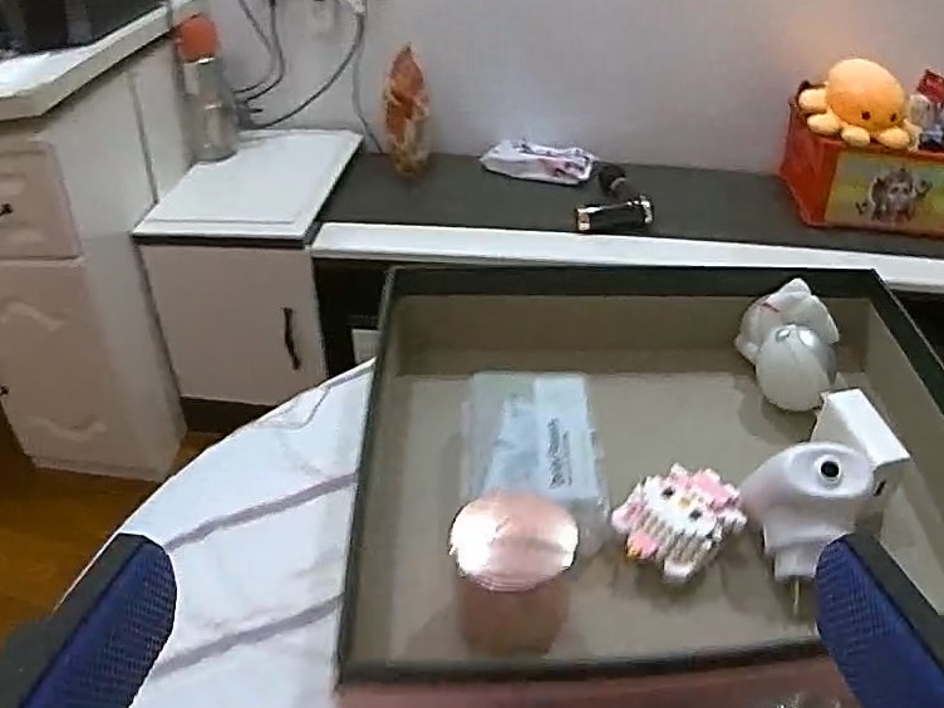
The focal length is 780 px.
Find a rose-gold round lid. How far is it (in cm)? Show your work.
Location: (509, 541)
Opposite edges: (450, 541), (576, 541)
Apparent size = 576 - 450 = 126 px
Actual size ≈ 4.5 cm
Depth = focal length * actual size / apparent size = 780 * 4.5 / 126 = 27.9 cm
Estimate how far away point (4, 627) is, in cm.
99.2
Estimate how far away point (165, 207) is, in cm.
119.3
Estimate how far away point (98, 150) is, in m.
1.02
